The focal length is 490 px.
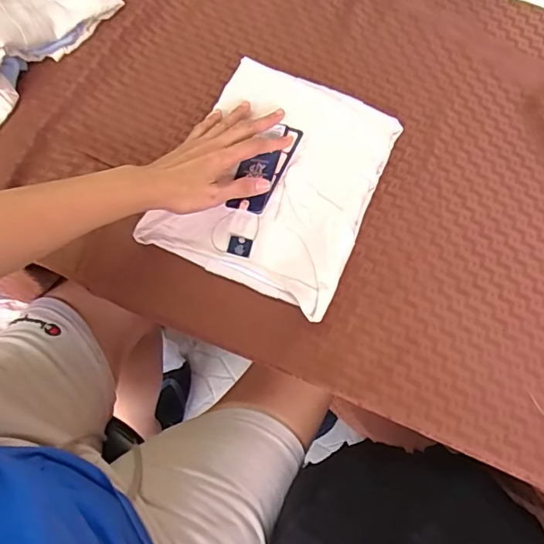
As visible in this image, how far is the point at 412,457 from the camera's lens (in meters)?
0.583

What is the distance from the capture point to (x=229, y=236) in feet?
1.798

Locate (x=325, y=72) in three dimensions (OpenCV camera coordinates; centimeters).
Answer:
(7.2, -26.8, 66.3)

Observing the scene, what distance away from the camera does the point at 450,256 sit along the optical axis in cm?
56.7

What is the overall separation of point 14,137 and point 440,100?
1.762 ft

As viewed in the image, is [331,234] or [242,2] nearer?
[331,234]

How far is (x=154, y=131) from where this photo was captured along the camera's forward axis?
61.9 centimetres

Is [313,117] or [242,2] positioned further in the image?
[242,2]

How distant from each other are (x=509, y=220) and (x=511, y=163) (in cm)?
8.5

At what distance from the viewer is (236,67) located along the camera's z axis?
25.12 inches

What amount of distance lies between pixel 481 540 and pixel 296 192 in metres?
0.391

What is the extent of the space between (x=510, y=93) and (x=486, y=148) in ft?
0.321

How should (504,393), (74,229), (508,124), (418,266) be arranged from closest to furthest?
(74,229) < (504,393) < (418,266) < (508,124)

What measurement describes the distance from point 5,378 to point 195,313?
22.6cm

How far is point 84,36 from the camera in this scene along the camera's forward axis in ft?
2.199

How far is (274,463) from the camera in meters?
0.559

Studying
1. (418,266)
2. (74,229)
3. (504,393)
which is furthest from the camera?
(418,266)

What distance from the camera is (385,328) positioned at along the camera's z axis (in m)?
0.530

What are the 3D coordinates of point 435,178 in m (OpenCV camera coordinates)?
(0.201, -0.116, 0.609)

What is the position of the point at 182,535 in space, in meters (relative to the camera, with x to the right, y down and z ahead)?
(-0.090, 0.266, 0.498)

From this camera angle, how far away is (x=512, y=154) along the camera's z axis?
24.74 inches

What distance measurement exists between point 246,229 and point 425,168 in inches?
9.54
